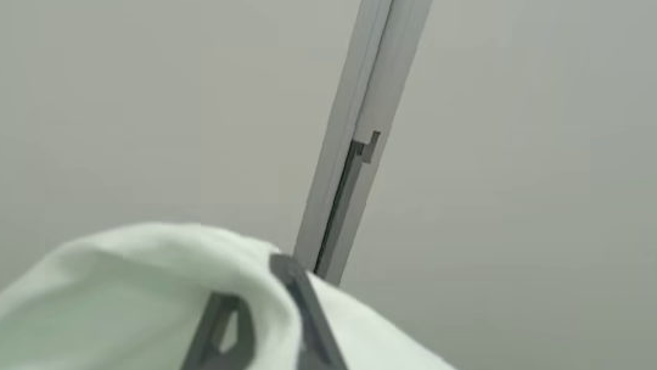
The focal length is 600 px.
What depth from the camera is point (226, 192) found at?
59.1 centimetres

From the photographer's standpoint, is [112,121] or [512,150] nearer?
[112,121]

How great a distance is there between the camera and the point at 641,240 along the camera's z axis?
2.480 feet

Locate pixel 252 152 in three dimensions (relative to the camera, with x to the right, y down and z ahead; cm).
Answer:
(-7.5, -3.1, 58.7)

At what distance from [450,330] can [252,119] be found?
1.182ft

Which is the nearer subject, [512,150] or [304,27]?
[304,27]

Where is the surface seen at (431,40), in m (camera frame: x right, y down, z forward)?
(0.099, -0.139, 0.606)

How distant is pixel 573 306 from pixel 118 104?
594 mm

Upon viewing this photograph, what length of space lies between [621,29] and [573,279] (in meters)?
0.293

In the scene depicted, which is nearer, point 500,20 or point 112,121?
point 112,121

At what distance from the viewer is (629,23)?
658mm

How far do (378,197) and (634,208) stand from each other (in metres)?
0.324

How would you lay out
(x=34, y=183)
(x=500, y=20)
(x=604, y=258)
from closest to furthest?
1. (x=34, y=183)
2. (x=500, y=20)
3. (x=604, y=258)

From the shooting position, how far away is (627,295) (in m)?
0.780

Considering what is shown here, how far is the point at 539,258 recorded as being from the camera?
2.383 ft

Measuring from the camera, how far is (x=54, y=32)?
19.84 inches

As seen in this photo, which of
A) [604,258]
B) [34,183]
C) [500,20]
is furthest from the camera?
[604,258]

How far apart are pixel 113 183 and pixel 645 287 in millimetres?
664

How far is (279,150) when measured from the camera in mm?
594

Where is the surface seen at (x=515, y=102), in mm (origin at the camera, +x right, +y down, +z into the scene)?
(195, -84, 651)

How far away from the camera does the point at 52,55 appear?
1.668ft

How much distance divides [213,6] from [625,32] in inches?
16.92

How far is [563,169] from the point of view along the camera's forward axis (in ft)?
2.276
